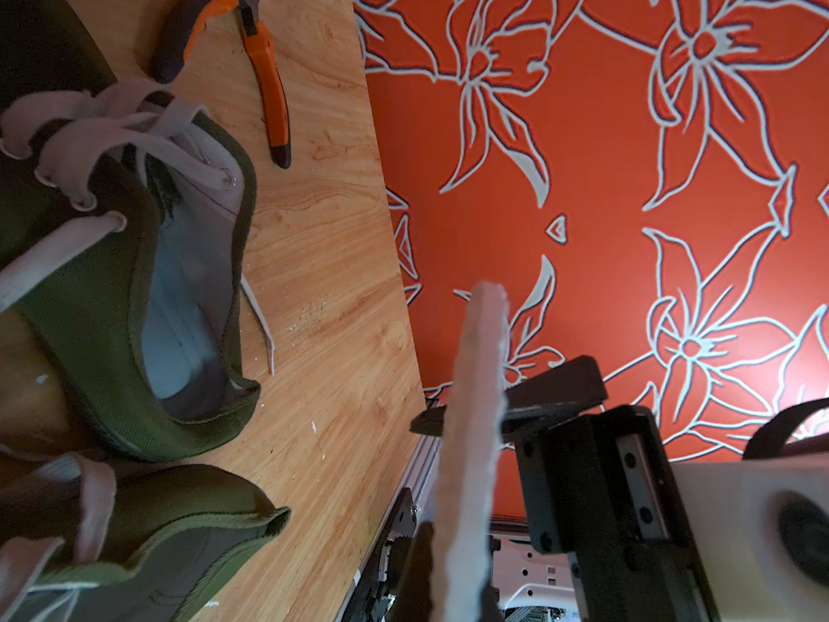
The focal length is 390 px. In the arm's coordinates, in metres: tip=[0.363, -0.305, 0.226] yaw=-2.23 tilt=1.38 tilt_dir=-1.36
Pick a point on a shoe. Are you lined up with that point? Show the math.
Shoe: pixel (59, 585)
Going straight down, the gripper lands at: (81, 527)
Error right in the image ≈ -0.009 m
Error up in the image ≈ -0.012 m
Image right, in the arm's axes = (cos(yaw), sin(yaw)) = (cos(-2.23), sin(-2.23)) = (-0.612, -0.790)
Image up, in the arm's axes = (-sin(yaw), cos(yaw)) = (0.790, -0.612)
Move = error right · image right + error up · image up = -0.009 · (-0.612, -0.790) + (-0.012) · (0.790, -0.612) = (-0.004, 0.014) m
Goal = tip + move = (0.363, -0.305) + (-0.004, 0.014) = (0.359, -0.291) m
Length of the move = √((-0.004)² + 0.014²) = 0.015 m
Lined up (within 0.02 m)? 0.015 < 0.02, so yes
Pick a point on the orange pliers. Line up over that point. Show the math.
Orange pliers: pixel (166, 57)
Going straight down, the gripper lands at: (81, 527)
Error right in the image ≈ 0.007 m
Error up in the image ≈ 0.248 m
Image right, in the arm's axes = (cos(yaw), sin(yaw)) = (cos(-2.23), sin(-2.23)) = (-0.612, -0.790)
Image up, in the arm's axes = (-sin(yaw), cos(yaw)) = (0.790, -0.612)
Move = error right · image right + error up · image up = 0.007 · (-0.612, -0.790) + 0.248 · (0.790, -0.612) = (0.192, -0.157) m
Goal = tip + move = (0.363, -0.305) + (0.192, -0.157) = (0.555, -0.462) m
Length of the move = √(0.192² + (-0.157)²) = 0.248 m
Lined up already (within 0.02 m)? 0.248 ≥ 0.02, so no
